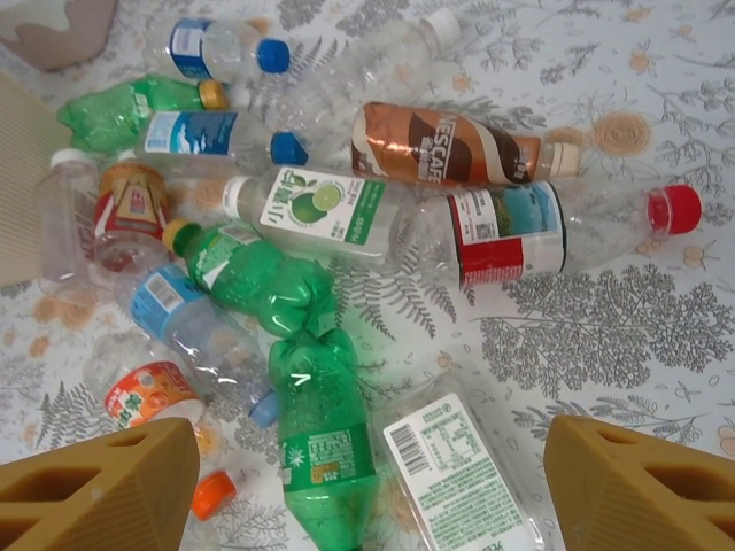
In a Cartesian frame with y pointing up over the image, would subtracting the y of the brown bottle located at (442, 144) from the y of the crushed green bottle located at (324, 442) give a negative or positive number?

negative

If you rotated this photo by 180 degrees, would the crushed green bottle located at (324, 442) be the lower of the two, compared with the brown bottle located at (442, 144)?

no

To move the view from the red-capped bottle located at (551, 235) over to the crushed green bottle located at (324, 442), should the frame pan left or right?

left

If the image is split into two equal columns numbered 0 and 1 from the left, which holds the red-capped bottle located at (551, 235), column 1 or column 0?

column 1

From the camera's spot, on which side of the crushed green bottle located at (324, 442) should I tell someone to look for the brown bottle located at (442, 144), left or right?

right

